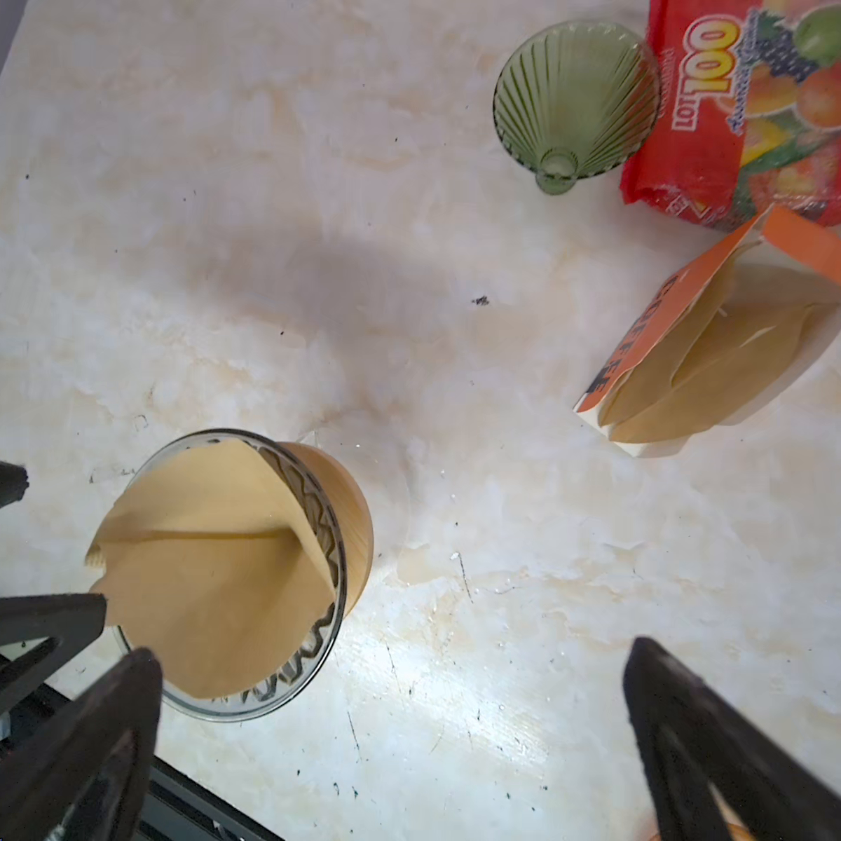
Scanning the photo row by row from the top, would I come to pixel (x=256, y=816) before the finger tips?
no

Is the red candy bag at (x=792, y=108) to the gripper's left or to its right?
right

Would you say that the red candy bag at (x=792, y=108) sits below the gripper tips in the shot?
no

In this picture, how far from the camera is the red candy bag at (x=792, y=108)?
28.1 cm

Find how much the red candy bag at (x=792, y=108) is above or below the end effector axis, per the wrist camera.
up: 10.6 cm

